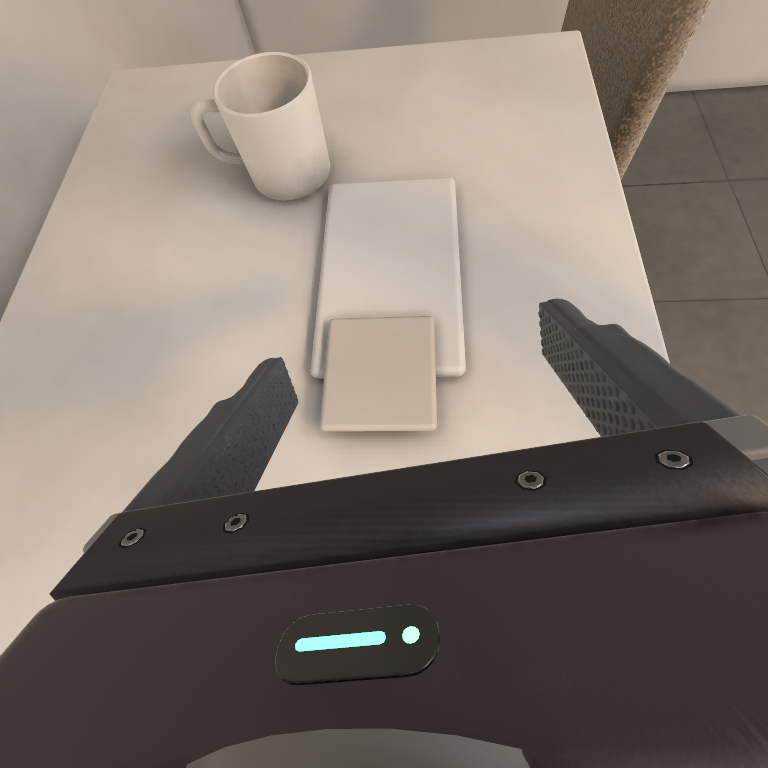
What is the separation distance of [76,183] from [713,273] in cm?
151.3

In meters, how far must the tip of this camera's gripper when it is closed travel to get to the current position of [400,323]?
0.172

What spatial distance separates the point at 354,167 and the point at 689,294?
1178 millimetres

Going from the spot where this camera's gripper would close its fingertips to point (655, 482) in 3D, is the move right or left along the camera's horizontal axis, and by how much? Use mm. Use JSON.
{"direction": "right", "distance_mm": 27}

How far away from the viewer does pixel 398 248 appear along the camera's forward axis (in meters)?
0.395

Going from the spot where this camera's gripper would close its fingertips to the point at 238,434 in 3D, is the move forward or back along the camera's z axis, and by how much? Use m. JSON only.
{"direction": "back", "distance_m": 0.046}

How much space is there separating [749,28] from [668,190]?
0.577 meters

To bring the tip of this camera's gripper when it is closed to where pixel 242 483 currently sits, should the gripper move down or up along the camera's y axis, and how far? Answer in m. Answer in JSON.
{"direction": "down", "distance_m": 0.044}

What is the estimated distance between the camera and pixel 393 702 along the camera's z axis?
42 millimetres

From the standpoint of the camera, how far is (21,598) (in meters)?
0.313

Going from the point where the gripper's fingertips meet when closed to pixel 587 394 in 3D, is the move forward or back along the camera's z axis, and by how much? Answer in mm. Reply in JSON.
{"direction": "back", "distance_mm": 55}

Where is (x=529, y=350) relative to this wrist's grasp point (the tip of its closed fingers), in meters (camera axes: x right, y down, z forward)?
(0.111, -0.016, 0.171)

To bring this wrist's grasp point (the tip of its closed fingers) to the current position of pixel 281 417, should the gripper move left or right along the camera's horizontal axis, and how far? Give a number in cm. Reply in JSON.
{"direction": "left", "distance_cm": 5.3}

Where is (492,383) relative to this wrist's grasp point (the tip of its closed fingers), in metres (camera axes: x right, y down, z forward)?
(0.078, 0.012, 0.162)

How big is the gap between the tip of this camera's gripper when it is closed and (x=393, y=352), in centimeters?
15.8

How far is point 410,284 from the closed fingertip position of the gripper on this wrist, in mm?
208

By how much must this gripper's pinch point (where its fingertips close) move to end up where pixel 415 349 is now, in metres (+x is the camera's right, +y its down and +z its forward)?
(0.014, -0.016, 0.156)

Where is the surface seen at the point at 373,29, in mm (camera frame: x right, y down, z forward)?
(-34, -1162, 1388)

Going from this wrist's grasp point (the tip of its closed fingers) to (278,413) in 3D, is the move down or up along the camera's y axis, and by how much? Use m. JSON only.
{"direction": "down", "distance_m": 0.024}

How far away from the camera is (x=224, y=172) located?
47.6 cm
